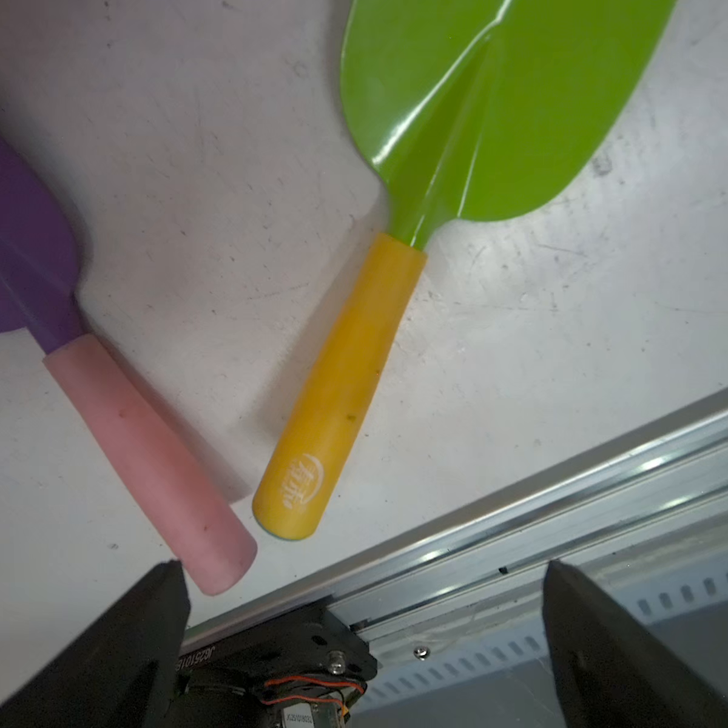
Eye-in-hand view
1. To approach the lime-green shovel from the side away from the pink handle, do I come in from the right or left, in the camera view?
right
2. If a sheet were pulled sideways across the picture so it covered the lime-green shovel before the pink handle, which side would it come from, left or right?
right
